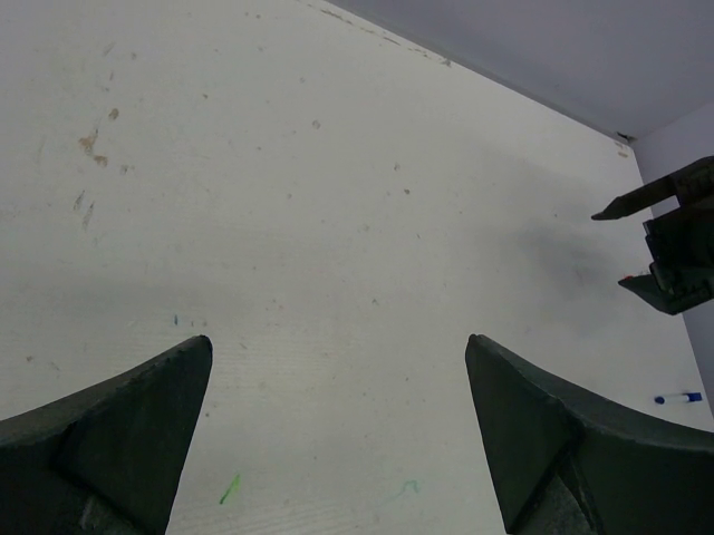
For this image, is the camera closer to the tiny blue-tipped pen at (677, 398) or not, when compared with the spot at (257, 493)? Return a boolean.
false
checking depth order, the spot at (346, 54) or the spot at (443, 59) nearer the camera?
the spot at (346, 54)
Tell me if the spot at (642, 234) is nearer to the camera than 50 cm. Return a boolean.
false
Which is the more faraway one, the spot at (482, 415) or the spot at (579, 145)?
the spot at (579, 145)
